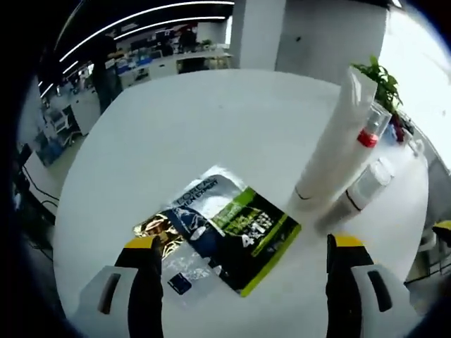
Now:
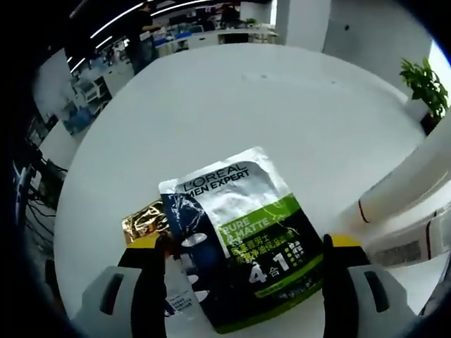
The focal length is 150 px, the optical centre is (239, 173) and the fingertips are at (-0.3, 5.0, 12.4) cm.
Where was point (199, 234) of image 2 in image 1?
[200, 228]
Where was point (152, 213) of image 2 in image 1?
[158, 219]
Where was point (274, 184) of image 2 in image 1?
[236, 184]
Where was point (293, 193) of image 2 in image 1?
[249, 186]
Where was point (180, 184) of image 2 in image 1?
[173, 201]
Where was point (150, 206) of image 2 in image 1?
[155, 215]
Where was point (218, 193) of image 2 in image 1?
[202, 199]
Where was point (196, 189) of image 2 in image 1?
[187, 201]
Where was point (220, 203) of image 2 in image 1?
[206, 205]
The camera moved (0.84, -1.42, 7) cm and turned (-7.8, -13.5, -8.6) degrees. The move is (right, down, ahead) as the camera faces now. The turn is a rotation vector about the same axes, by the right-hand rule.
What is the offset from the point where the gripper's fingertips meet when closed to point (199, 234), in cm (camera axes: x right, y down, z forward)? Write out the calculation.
Match in image 1: (200, 228)
Lens distortion: small
With the camera's turn undone = (200, 228) rotated by (7.8, 13.5, 8.6) degrees = (231, 201)
Disparity in y = 201 − 234 = -33 px
Pixels from centre = 201 − 173 = 28 px
Depth = (focal length × move down − pixels from centre × move ahead) / disparity = (150 × (-1.42) − 28 × 7) / (-33) = (-213 − 196) / (-33) = -409 / (-33) = 12.4 cm
Right of the camera ≈ -3.6 cm
Down from the camera ≈ 5.6 cm
From the fingertips = (right, down, depth) − fingertips = (-3.6, 5.6, 12.4) − (-0.3, 5.0, 12.4) = (-3.3, 0.6, 0.0) cm
Would the fingertips close on that exact spot? maybe
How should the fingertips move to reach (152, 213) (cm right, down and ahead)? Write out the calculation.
Match in image 1: (158, 219)
Lens distortion: too large to triangulate
Depth ≈ 13.0 cm
Right of the camera ≈ -8.9 cm
Down from the camera ≈ 4.1 cm
From the fingertips = (right, down, depth) − fingertips = (-8.9, 4.1, 13.0) − (-0.3, 5.0, 12.4) = (-8.6, -0.9, 0.6) cm
Would the fingertips close on that exact spot? no
